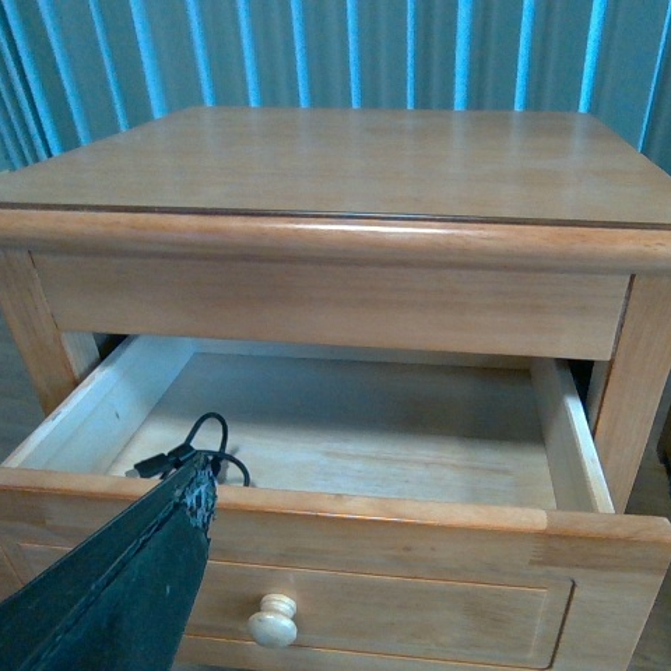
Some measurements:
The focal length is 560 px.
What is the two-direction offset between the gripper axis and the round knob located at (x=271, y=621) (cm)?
Shift 6.4 centimeters to the left and 18.3 centimeters down.
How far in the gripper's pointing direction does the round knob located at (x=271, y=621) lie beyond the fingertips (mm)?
It's 89 millimeters.
